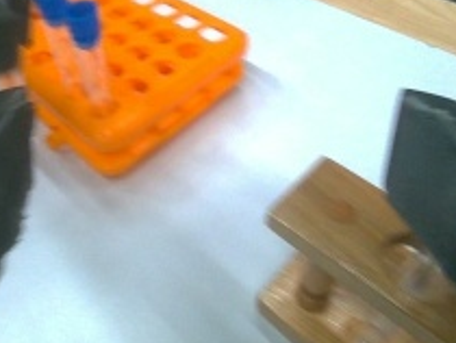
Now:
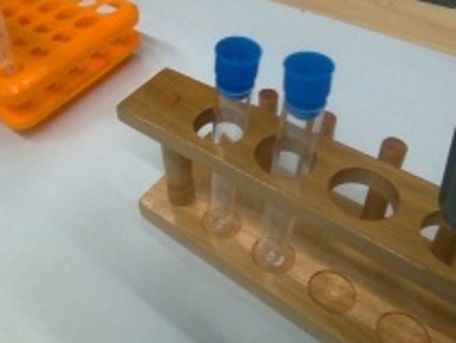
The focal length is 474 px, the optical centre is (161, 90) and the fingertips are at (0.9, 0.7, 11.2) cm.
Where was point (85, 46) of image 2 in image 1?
[191, 83]
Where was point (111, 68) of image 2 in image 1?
[210, 103]
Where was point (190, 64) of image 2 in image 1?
[296, 101]
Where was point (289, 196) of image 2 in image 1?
out of view
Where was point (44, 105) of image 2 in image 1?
[137, 148]
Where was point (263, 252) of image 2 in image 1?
out of view
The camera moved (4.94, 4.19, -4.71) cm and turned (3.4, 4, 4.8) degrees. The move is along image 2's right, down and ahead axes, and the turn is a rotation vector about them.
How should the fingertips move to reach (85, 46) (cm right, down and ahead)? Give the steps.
In image 1: (191, 83)
Lens distortion: small
With the camera's turn undone = (191, 83) rotated by (-3.4, -4, -4.8) degrees = (158, 110)
Disparity in x = 158 - 85 = 73 px
Pixels from centre = 158 - 161 = -3 px
Depth = (focal length * move right - pixels from centre * move ahead) / disparity = (474 * 4.94 - (-3) * (-4.71)) / 73 = (2341.56 - 14.13) / 73 = 2327.43 / 73 = 31.9 cm
Right of the camera = (x - centre x) * depth / focal length = (85 - 161) * 31.9 / 474 = -5.1 cm
Down from the camera = (y - centre y) * depth / focal length = (46 - 90) * 31.9 / 474 = -3.0 cm
Offset = (right, down, depth) - fingertips = (-5.1, -3.0, 31.9) - (0.9, 0.7, 11.2) = (-6.0, -3.7, 20.7) cm
Is that point where the fingertips would close? no
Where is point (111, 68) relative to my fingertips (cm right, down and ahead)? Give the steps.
In image 1: (210, 103)
Lens distortion: small
With the camera's turn undone = (210, 103) rotated by (-3.4, -4, -4.8) degrees = (179, 128)
Disparity in x = 179 - 111 = 68 px
Pixels from centre = 179 - 161 = 18 px
Depth = (focal length * move right - pixels from centre * move ahead) / disparity = (474 * 4.94 - 18 * (-4.71)) / 68 = (2341.56 - (-84.78)) / 68 = 2426.34 / 68 = 35.7 cm
Right of the camera = (x - centre x) * depth / focal length = (111 - 161) * 35.7 / 474 = -3.8 cm
Down from the camera = (y - centre y) * depth / focal length = (68 - 90) * 35.7 / 474 = -1.7 cm
Offset = (right, down, depth) - fingertips = (-3.8, -1.7, 35.7) - (0.9, 0.7, 11.2) = (-4.7, -2.4, 24.5) cm
Is that point where the fingertips would close? no
